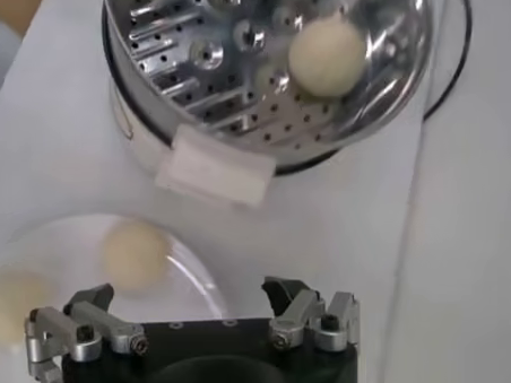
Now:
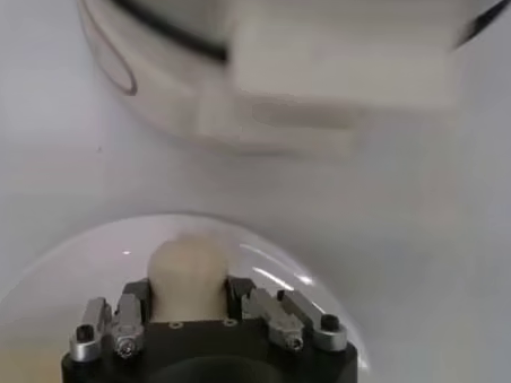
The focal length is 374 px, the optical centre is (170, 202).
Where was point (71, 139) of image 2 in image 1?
[83, 154]
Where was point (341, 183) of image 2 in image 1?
[249, 227]
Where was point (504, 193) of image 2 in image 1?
[351, 260]
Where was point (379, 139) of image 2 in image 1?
[282, 205]
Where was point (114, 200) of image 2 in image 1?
[101, 201]
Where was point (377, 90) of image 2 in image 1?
[231, 190]
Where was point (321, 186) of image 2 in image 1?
[236, 226]
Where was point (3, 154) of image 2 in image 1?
[37, 152]
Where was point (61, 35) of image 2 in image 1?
[94, 82]
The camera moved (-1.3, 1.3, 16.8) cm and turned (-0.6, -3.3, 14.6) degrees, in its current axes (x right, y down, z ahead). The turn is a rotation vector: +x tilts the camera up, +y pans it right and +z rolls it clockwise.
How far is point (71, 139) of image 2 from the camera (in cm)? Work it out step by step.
Same point in image 1: (83, 154)
Lens distortion: small
With the camera's turn undone = (83, 154) rotated by (0.6, 3.3, -14.6) degrees = (95, 171)
Disparity in y = 171 − 139 = 32 px
Pixels from centre = 171 − 202 = -31 px
Depth = (focal length × move down − pixels from centre × move ahead) / disparity = (374 × 1.3 − (-31) × 16.8) / 32 = (486.2 − (-520.8)) / 32 = 1007 / 32 = 31.5 cm
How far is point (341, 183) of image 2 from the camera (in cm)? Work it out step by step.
Same point in image 1: (249, 227)
Lens distortion: small
With the camera's turn undone = (249, 227) rotated by (0.6, 3.3, -14.6) degrees = (275, 200)
Disparity in x = 275 − 341 = -66 px
Pixels from centre = 275 − 170 = 105 px
Depth = (focal length × move right − pixels from centre × move ahead) / disparity = (374 × (-1.3) − 105 × 16.8) / (-66) = (-486.2 − 1764) / (-66) = -2250.2 / (-66) = 34.1 cm
